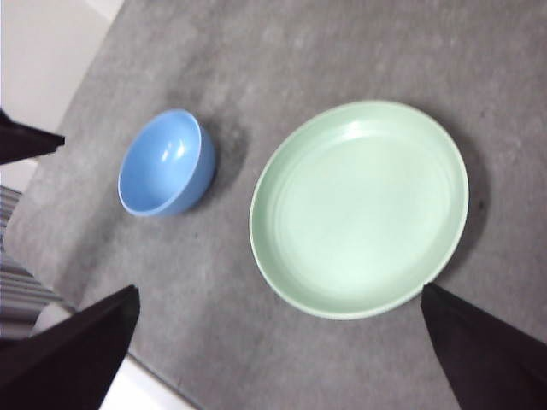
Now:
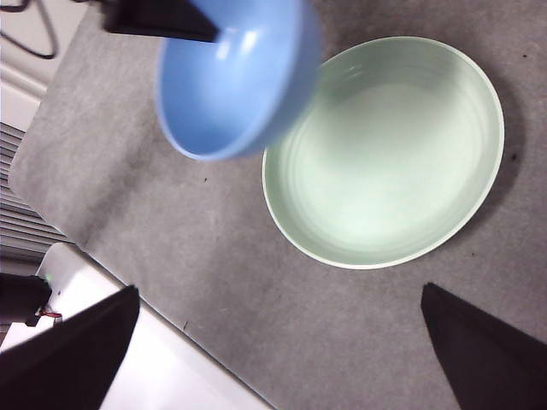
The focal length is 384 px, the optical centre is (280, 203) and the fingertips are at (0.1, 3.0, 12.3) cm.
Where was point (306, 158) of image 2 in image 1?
[291, 212]
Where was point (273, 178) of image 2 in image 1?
[260, 232]
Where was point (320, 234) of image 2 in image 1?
[308, 285]
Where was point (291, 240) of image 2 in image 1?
[279, 292]
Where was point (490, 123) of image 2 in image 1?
[455, 176]
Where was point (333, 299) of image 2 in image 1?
[323, 349]
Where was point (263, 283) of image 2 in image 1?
[255, 335]
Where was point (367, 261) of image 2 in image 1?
[353, 310]
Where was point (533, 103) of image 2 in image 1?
[494, 156]
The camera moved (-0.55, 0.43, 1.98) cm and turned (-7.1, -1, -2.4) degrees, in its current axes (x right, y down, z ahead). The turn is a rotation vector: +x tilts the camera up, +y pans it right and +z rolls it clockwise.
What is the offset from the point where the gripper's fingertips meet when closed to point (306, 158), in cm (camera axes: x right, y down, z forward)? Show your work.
In image 1: (291, 212)
Lens distortion: small
With the camera's turn undone = (291, 212) rotated by (7.1, 1, 2.4) degrees = (298, 165)
Shift in x = 298 − 306 = -8 px, too small to triangulate
Depth by eye ≈ 36.2 cm
Right of the camera = (x − centre x) × depth ÷ focal length = (306 − 280) × 36.2 ÷ 384 = 2.5 cm
Down from the camera = (y − centre y) × depth ÷ focal length = (158 − 203) × 36.2 ÷ 384 = -4.2 cm
Offset = (right, down, depth) − fingertips = (2.5, -4.2, 36.2) − (0.1, 3.0, 12.3) = (2.4, -7.2, 23.9) cm
Between the fingers? no
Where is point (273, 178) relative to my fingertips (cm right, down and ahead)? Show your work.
In image 1: (260, 232)
Lens distortion: small
With the camera's turn undone = (260, 232) rotated by (7.1, 1, 2.4) degrees = (267, 184)
Shift in x = 267 − 273 = -6 px, too small to triangulate
Depth by eye ≈ 35.7 cm
Right of the camera = (x − centre x) × depth ÷ focal length = (273 − 280) × 35.7 ÷ 384 = -0.7 cm
Down from the camera = (y − centre y) × depth ÷ focal length = (178 − 203) × 35.7 ÷ 384 = -2.3 cm
Offset = (right, down, depth) − fingertips = (-0.7, -2.3, 35.7) − (0.1, 3.0, 12.3) = (-0.8, -5.3, 23.4) cm
Between the fingers? no
